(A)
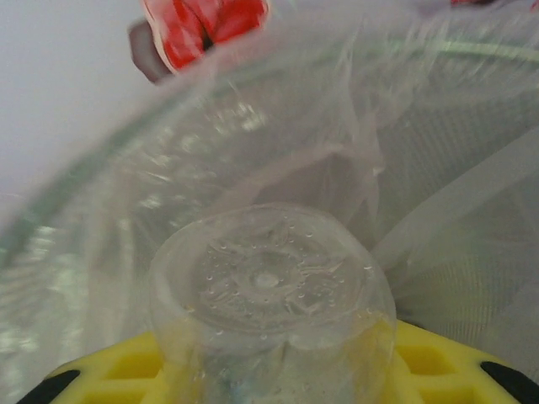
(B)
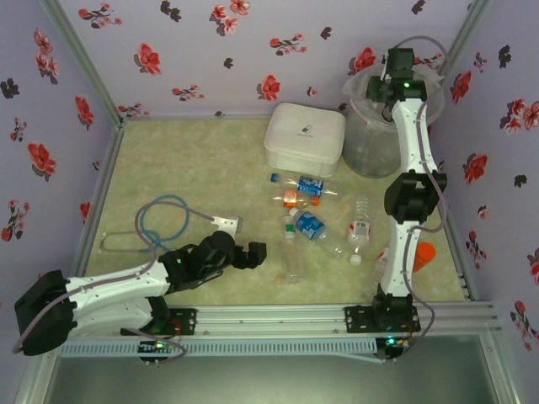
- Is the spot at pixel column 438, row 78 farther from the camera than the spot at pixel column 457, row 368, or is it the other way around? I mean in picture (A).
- the spot at pixel column 438, row 78
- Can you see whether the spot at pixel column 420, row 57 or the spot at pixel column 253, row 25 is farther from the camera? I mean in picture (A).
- the spot at pixel column 253, row 25
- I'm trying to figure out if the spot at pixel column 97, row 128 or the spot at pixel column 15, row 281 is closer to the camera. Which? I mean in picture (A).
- the spot at pixel column 15, row 281
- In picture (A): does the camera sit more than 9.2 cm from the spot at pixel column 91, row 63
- yep
